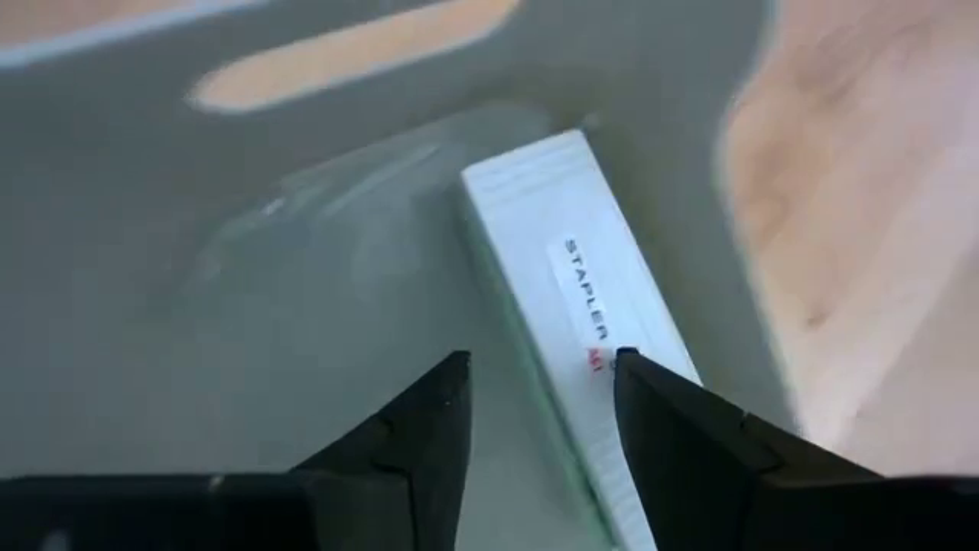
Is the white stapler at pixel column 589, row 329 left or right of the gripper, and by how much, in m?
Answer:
0.011 m to the right.
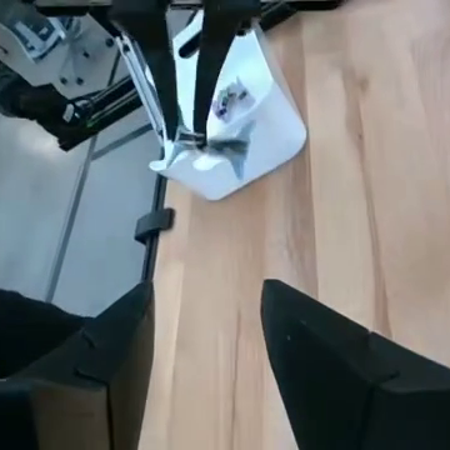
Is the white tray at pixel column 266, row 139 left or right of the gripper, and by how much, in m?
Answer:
0.076 m to the right.
